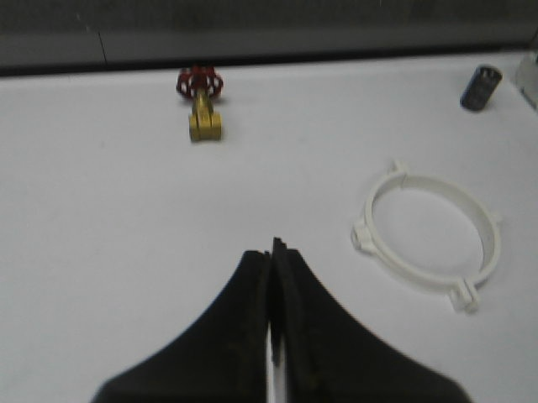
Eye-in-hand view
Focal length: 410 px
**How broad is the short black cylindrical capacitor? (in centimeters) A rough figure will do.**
About 3 cm

